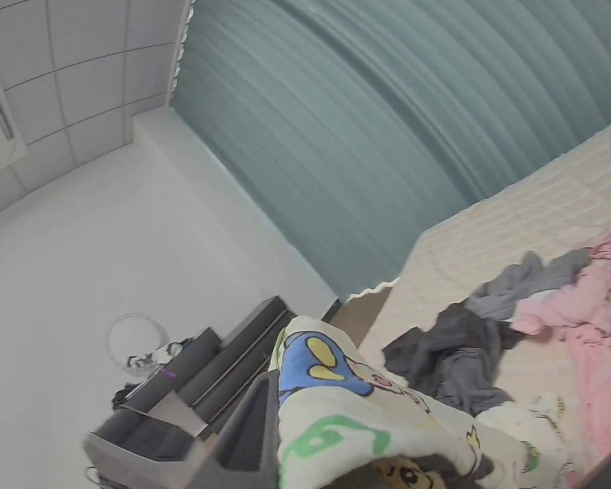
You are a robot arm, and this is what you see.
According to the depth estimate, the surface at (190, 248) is 2.37 m from the camera.
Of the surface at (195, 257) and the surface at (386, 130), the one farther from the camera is the surface at (195, 257).
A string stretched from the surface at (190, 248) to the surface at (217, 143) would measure 1.09 m.
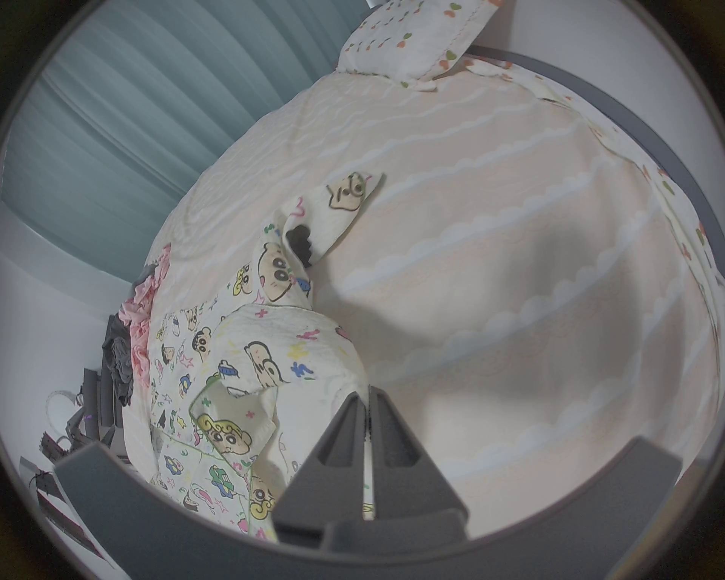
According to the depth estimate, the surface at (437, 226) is 0.15 m from the camera.
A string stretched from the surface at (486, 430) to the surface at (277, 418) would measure 0.15 m.
